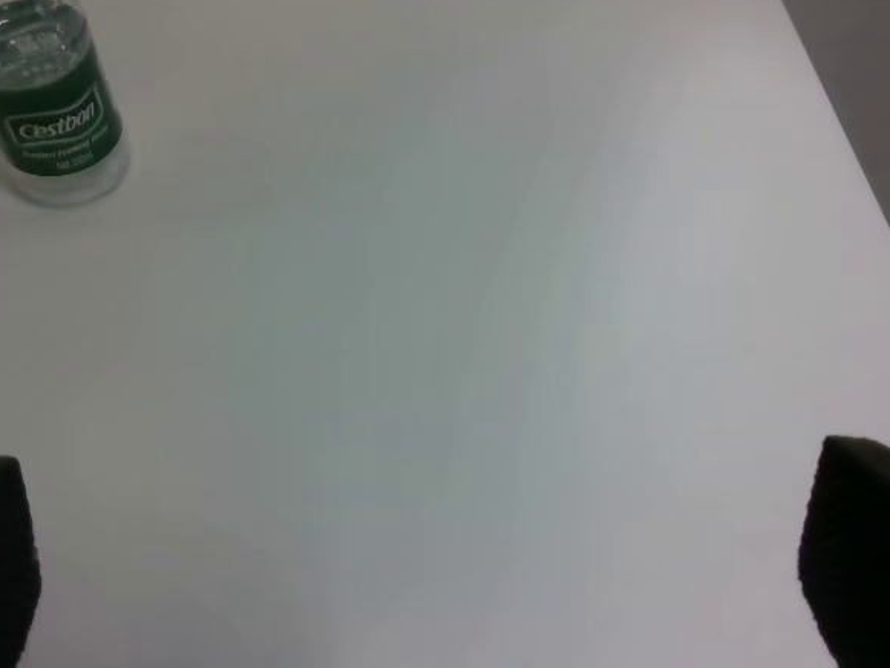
I need to move sideways to line up with the bottle at (x=40, y=104), and the move is 14 cm left.
Along the gripper's pointing direction, the bottle at (x=40, y=104) lies ahead of the fingertips by 27 cm.
